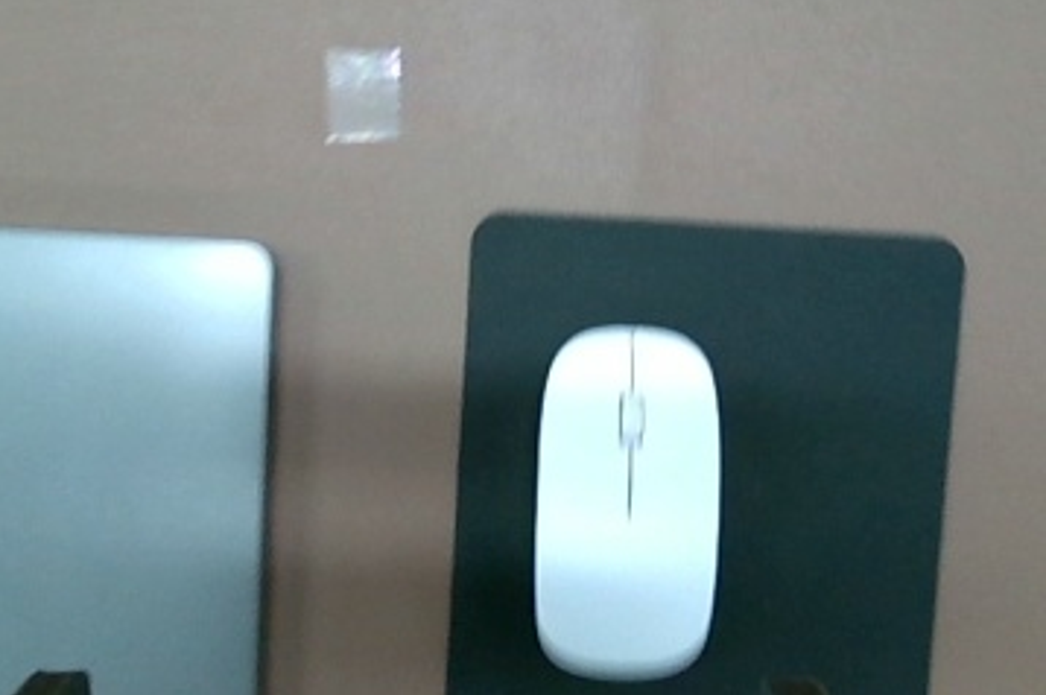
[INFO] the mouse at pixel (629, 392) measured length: 0.118 meters.
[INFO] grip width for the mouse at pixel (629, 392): 0.059 meters.
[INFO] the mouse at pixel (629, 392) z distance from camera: 0.371 meters.
